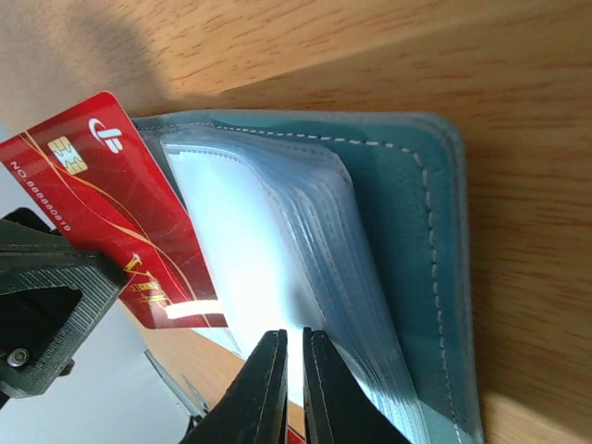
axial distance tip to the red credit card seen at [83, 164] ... 0.032 meters
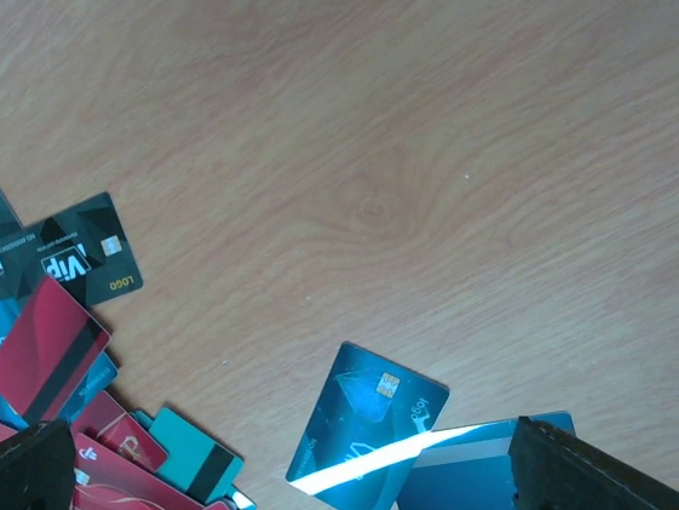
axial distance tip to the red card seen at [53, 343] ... 0.154 meters
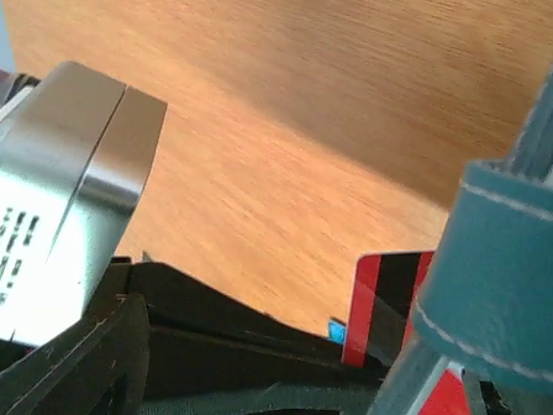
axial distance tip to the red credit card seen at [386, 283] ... 0.030 meters
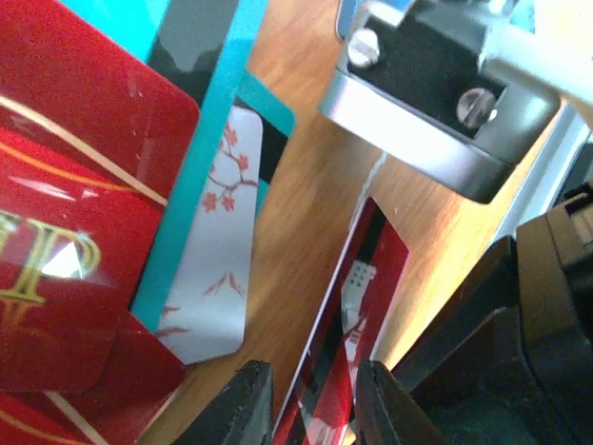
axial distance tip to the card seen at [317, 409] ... 0.018 meters
